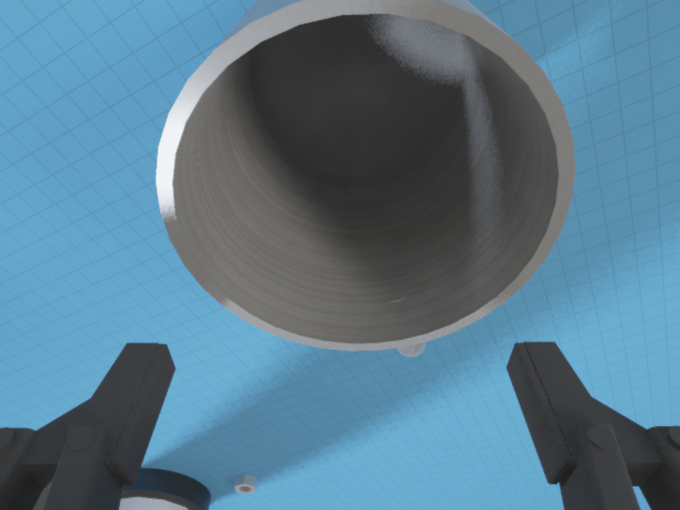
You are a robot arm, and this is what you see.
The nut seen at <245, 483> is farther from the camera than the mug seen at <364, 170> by 17.2 centimetres.
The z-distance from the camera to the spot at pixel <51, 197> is 19.8 centimetres.
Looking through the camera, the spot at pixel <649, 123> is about 17.4 centimetres away.
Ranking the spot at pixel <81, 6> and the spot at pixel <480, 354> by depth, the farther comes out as the spot at pixel <480, 354>.
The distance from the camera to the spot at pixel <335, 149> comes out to 17.7 centimetres.
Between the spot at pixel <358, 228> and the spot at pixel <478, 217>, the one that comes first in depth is the spot at pixel <478, 217>.
